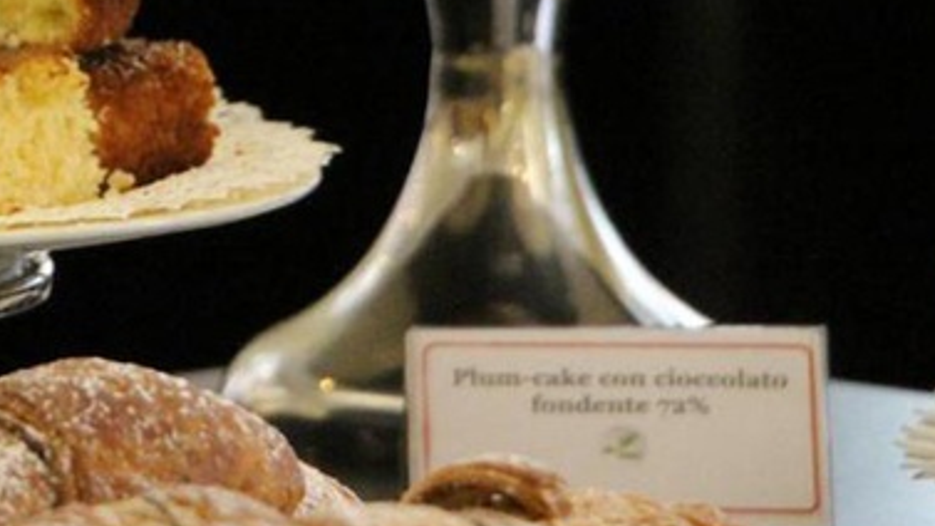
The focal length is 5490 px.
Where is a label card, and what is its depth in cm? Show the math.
Position in the image: (636, 410)
Edges: (407, 380), (824, 435)
Apparent size = √((824 - 407)² + (435 - 380)²) = 421 px
Physical size ≈ 9.5 cm
Distance from the camera = focal length · physical size / apparent size = 5490 · 9.5 / 421 = 123.9 cm
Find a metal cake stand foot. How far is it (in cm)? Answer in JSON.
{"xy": [465, 194], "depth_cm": 138.1}
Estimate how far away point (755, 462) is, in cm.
123.6
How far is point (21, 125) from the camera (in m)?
1.20
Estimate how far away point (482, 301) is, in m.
1.37
